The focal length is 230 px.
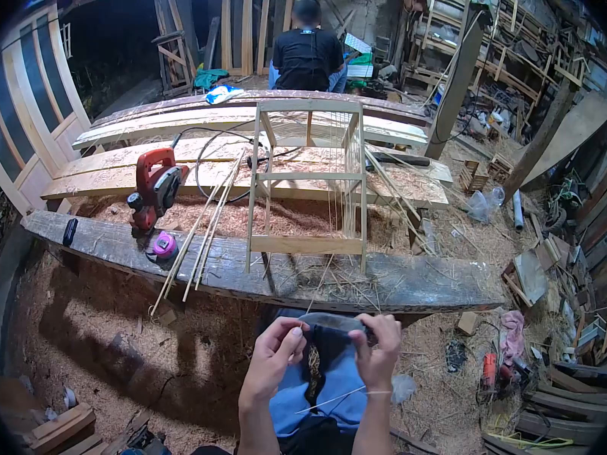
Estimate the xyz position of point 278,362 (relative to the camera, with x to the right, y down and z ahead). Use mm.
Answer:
(-34, 176, 267)

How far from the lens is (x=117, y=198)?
1169 mm

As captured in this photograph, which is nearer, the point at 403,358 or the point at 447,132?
the point at 403,358

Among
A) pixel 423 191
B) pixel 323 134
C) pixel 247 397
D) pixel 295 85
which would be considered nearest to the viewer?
pixel 247 397

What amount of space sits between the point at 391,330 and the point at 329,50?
1.56 meters

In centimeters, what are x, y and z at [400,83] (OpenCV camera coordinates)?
(126.2, -191.0, 244.7)

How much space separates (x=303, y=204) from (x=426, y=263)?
0.72 metres

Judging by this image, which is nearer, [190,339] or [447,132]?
[190,339]

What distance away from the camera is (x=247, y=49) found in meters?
2.52

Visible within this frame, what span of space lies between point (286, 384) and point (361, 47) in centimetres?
330.6

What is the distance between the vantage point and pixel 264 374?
0.839 ft

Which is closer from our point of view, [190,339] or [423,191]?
[423,191]

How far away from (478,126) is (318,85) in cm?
213.1

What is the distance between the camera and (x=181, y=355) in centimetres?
78.1

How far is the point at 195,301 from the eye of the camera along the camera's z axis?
2.898 feet

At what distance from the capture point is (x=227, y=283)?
45.9 centimetres

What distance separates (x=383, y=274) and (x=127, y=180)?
0.89m

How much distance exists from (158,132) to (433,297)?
1237mm

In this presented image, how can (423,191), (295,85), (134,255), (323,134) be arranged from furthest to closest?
(295,85), (423,191), (323,134), (134,255)

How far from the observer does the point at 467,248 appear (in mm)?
1177

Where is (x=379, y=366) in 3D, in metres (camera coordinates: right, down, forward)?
(0.113, 0.209, 0.291)

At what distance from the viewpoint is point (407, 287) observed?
1.524 ft

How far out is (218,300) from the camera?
2.940ft
